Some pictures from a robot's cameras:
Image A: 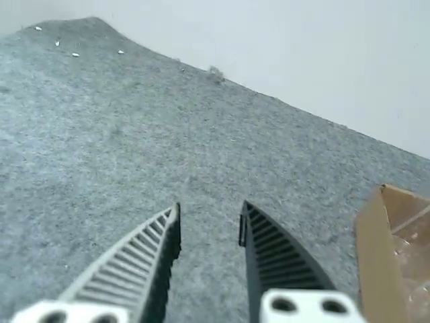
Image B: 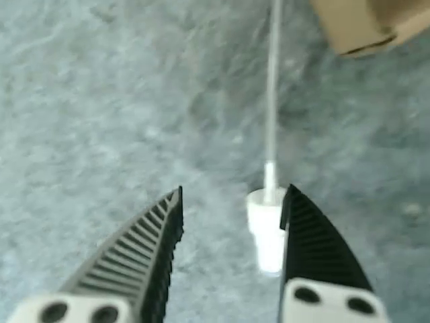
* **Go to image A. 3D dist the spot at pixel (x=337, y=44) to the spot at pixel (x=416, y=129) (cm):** 16
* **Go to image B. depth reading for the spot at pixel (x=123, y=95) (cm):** 15
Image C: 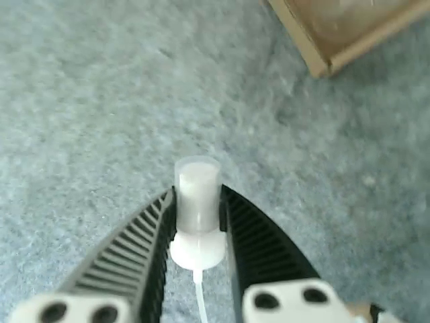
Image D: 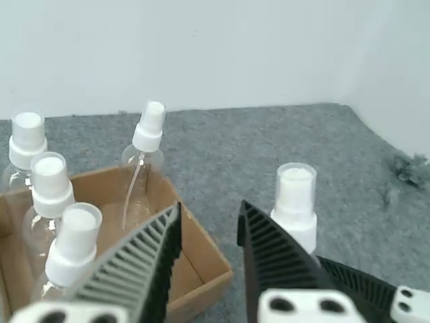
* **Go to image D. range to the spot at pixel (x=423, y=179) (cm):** 53
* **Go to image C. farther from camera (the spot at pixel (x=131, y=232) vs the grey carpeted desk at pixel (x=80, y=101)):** grey carpeted desk at pixel (x=80, y=101)
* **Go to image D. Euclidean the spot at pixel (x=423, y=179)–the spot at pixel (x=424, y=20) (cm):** 29
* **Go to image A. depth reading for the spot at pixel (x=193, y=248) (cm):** 24
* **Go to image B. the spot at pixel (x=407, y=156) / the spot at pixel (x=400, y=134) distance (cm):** 1
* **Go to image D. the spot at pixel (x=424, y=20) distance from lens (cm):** 54
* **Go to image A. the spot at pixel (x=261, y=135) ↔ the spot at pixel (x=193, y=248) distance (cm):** 19
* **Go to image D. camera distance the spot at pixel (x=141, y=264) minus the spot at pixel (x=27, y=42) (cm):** -32
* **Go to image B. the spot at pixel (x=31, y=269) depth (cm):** 19
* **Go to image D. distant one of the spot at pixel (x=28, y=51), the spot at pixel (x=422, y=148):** spot at pixel (x=422, y=148)
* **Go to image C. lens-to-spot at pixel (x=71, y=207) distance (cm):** 27
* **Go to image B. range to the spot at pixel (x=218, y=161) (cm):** 16
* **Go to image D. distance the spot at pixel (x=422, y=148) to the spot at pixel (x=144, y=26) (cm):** 56
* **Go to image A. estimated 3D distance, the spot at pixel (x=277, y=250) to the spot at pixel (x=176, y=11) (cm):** 45
